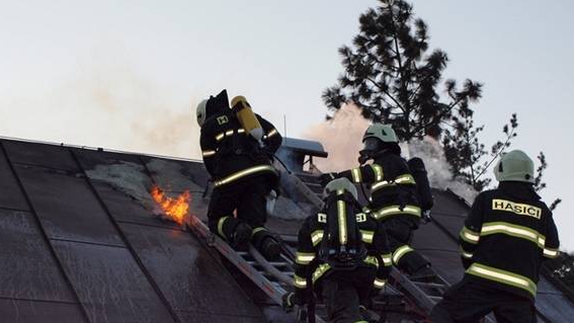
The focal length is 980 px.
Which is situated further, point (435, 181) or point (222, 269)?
point (435, 181)

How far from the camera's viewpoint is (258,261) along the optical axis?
932 centimetres

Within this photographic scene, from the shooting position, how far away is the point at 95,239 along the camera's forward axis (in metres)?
9.13

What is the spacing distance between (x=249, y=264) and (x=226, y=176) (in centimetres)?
104

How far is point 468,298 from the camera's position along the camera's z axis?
7.28 m

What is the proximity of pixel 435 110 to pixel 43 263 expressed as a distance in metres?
15.8

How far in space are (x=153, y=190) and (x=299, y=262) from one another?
141 inches

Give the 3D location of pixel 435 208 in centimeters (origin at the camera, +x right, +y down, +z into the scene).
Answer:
(199, 62, 1310)

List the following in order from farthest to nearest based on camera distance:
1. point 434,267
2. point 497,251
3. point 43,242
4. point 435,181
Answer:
point 435,181
point 434,267
point 43,242
point 497,251

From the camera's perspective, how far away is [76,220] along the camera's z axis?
31.0 feet

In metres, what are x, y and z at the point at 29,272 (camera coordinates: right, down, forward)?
(-2.09, 0.91, 7.97)

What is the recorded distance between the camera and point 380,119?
74.5ft

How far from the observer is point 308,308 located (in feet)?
25.4

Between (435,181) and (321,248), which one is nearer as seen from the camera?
(321,248)

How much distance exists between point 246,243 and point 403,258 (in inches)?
62.9

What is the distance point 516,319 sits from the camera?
7.17 meters

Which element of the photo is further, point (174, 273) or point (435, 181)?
point (435, 181)

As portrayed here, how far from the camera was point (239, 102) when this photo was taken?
10.1 meters

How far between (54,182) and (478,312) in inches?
197

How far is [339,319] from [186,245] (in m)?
2.57

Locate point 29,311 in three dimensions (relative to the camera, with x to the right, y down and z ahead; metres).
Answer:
(-1.92, 1.12, 7.29)

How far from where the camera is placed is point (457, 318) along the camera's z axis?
7.28 meters

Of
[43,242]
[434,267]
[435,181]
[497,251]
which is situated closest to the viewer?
[497,251]
